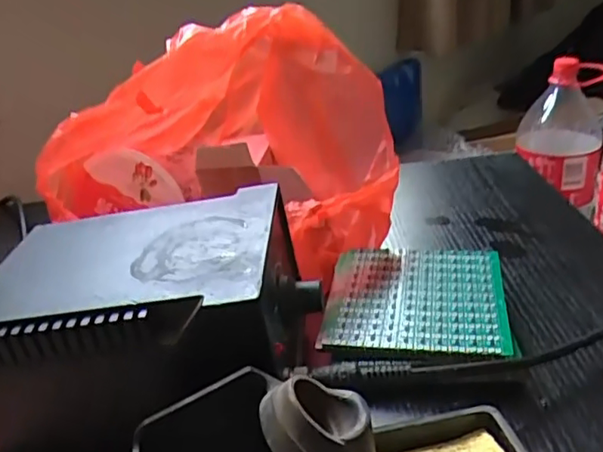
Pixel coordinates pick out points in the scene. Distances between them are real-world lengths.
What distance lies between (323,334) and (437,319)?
0.062 m

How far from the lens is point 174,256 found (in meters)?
0.264

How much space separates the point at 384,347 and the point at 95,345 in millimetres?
144

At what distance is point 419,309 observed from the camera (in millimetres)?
330

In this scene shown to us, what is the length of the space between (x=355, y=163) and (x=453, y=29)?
52.4 centimetres

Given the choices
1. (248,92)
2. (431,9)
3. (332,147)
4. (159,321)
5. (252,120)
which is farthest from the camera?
(431,9)

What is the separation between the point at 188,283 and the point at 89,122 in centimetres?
18.7

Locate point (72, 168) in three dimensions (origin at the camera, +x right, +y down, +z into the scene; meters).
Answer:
(-0.155, -0.039, 0.405)

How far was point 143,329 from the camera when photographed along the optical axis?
23.9cm

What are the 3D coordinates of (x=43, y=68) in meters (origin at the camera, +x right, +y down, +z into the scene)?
(-0.227, -0.138, 0.526)

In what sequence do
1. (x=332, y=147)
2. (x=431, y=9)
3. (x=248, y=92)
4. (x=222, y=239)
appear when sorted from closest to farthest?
1. (x=222, y=239)
2. (x=248, y=92)
3. (x=332, y=147)
4. (x=431, y=9)

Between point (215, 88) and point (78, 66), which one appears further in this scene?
point (78, 66)

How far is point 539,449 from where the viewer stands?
0.874ft

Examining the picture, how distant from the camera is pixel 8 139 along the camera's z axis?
0.609m

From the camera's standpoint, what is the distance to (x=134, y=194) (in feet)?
1.359

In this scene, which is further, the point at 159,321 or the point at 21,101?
the point at 21,101

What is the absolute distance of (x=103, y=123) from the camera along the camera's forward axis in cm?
38.1

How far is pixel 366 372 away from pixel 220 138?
0.310 m

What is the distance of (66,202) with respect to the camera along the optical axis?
16.52 inches

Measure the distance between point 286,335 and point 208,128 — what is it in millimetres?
266

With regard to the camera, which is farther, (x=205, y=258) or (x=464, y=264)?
(x=464, y=264)

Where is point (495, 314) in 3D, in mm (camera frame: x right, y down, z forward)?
(104, 48, 321)

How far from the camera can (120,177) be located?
40.6 centimetres
